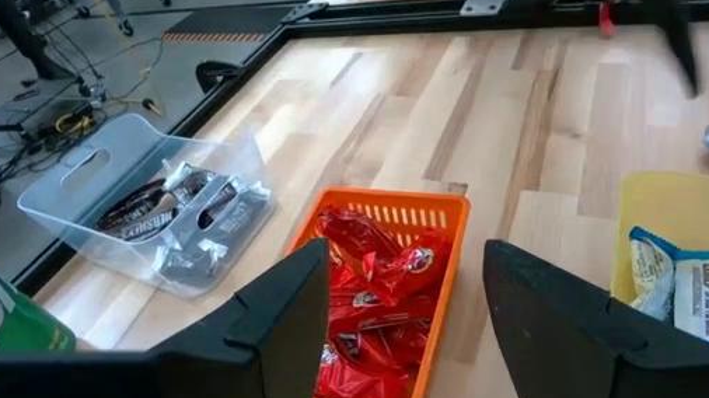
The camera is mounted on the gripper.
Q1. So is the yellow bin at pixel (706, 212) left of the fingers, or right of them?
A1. I'm going with right.

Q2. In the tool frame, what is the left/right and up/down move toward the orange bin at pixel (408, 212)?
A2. Shift 2 cm right and 8 cm down.

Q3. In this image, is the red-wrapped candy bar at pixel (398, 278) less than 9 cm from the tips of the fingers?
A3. no

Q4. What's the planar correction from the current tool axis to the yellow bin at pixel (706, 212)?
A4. It's 19 cm right and 5 cm down.

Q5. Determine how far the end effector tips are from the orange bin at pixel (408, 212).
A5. Looks like 22 cm.

